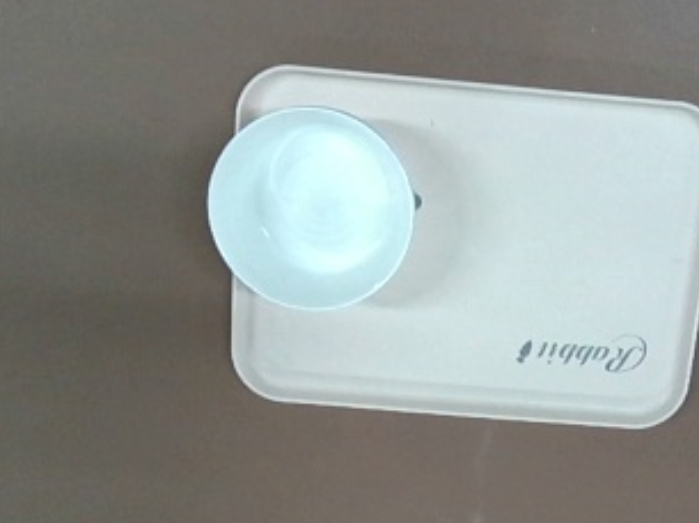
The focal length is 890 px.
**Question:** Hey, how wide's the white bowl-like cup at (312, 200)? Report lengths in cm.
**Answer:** Maybe 11.8 centimetres.

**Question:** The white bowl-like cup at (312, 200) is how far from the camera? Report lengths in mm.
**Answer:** The white bowl-like cup at (312, 200) sits about 553 millimetres away.

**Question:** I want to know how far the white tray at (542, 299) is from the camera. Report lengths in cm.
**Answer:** It's about 58.9 centimetres away.

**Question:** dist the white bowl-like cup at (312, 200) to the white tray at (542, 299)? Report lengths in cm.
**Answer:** Best guess: 16.2 centimetres.

